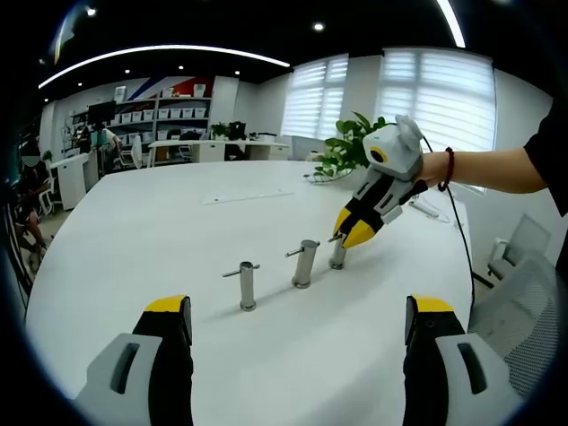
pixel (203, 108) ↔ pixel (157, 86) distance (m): 1.6
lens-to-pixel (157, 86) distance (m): 3.4
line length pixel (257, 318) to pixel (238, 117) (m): 5.7
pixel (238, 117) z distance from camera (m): 5.0
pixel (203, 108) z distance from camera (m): 4.2
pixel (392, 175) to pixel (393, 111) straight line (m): 2.6
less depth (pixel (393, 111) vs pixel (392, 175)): pixel (392, 175)
